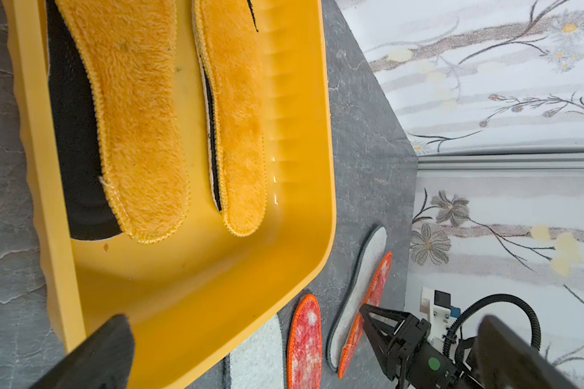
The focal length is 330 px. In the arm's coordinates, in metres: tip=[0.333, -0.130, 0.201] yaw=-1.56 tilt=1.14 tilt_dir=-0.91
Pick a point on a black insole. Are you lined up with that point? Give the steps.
Black insole: at (69, 118)
Spot straight below the gripper: (24, 261)
Error right in the image ≈ 0.009 m
Error up in the image ≈ 0.077 m
Image right, in the arm's axes = (cos(yaw), sin(yaw)) = (cos(-1.56), sin(-1.56)) = (0.011, -1.000)
Image up, in the arm's axes = (-sin(yaw), cos(yaw)) = (1.000, 0.011)
Move = error right × image right + error up × image up = 0.009 × (0.011, -1.000) + 0.077 × (1.000, 0.011) = (0.077, -0.008) m
Goal = tip + move = (0.333, -0.130) + (0.077, -0.008) = (0.410, -0.138) m
Distance to move = √(0.077² + (-0.008)²) = 0.077 m
Lined up (within 0.02 m)? 0.077 ≥ 0.02, so no
